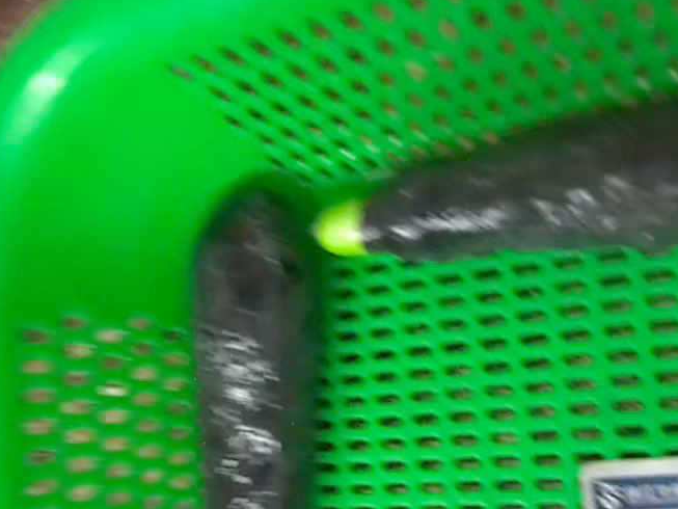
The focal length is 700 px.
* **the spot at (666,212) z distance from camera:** 17.2 centimetres
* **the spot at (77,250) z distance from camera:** 19.0 centimetres
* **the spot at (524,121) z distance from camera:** 19.1 centimetres
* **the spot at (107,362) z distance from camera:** 19.8 centimetres
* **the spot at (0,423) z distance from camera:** 17.0 centimetres
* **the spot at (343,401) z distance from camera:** 22.7 centimetres
